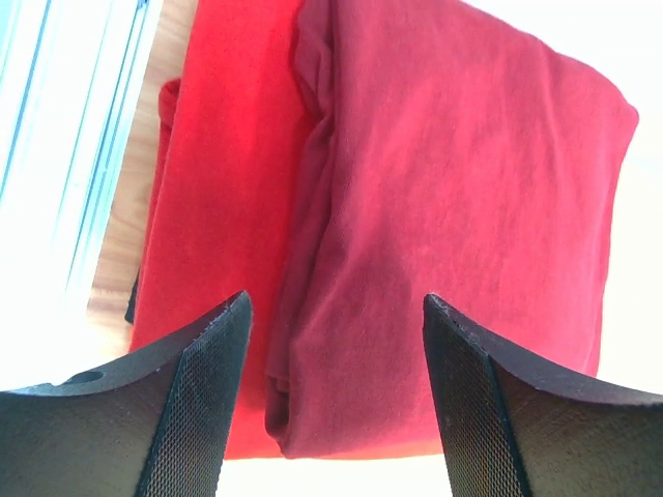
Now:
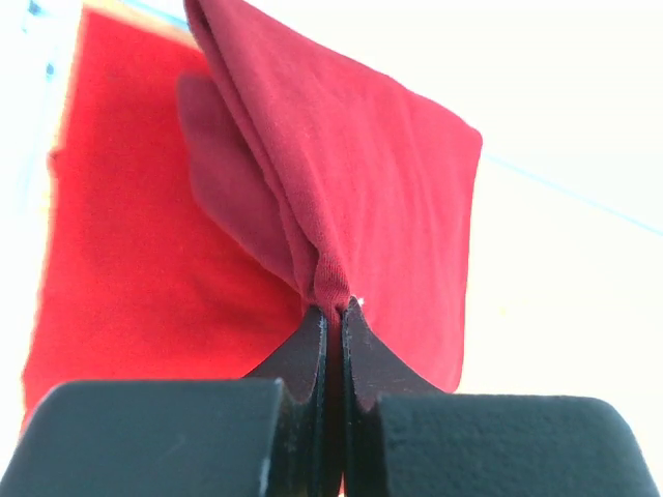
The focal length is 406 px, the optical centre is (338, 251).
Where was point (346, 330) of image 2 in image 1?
on the gripper
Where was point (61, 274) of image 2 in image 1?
[165, 242]
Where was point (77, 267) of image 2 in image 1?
[183, 234]
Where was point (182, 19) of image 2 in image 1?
out of view
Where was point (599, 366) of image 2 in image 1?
out of view
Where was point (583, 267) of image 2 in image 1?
out of view
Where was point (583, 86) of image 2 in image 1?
out of view
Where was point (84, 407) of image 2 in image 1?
on the gripper
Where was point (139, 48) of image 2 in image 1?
out of view
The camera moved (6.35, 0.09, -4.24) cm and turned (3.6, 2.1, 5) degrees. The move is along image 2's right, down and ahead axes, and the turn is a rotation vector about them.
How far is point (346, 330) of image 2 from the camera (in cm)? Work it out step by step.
Match in image 1: it moves with the camera, so can't triangulate
Depth by eye ~ 10.9 cm
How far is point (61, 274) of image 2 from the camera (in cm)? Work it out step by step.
Match in image 1: (165, 242)
Lens distortion: small
Corrected for the turn = (165, 242) rotated by (-3.6, -2.1, -5) degrees = (148, 284)
Disparity in x = 148 - 61 = 87 px
Pixels from centre = 148 - 338 = -190 px
Depth = (focal length * move right - pixels from centre * move ahead) / disparity = (406 * 6.35 - (-190) * (-4.24)) / 87 = (2578.1 - 805.6) / 87 = 1772.5 / 87 = 20.4 cm
